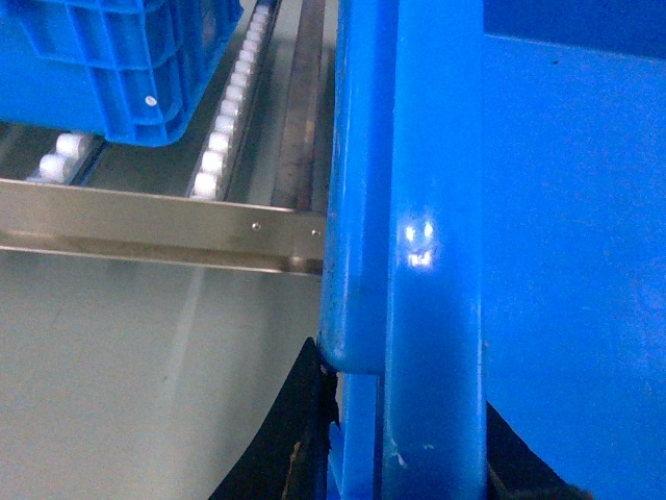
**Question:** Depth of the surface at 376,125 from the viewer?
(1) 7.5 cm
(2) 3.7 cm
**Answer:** 1

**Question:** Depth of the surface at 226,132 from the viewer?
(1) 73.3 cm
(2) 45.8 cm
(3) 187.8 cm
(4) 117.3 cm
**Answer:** 2

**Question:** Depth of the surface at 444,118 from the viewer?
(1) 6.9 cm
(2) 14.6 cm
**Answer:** 1

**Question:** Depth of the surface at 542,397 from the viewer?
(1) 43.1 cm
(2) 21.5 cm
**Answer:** 2

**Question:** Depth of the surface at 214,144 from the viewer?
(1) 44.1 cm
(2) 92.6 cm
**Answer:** 1

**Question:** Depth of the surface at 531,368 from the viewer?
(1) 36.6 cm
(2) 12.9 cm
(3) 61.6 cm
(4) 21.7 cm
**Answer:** 4

